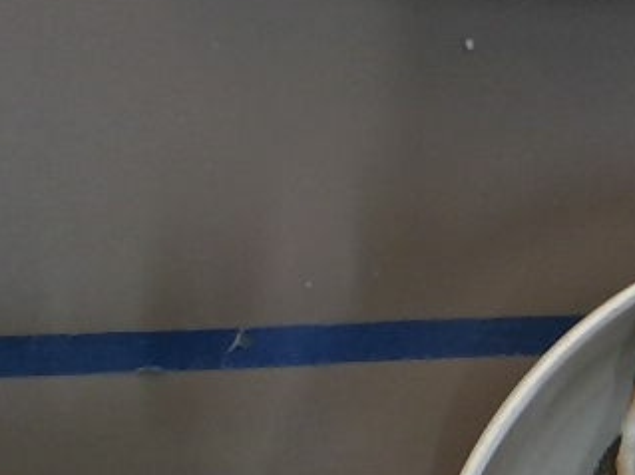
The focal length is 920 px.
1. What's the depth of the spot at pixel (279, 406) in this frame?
0.219 metres
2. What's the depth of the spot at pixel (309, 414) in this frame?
0.220 metres
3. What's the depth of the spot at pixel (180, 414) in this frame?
0.215 metres
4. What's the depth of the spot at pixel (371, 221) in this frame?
0.216 metres
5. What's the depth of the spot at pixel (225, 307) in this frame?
0.213 metres
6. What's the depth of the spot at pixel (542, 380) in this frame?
0.199 metres
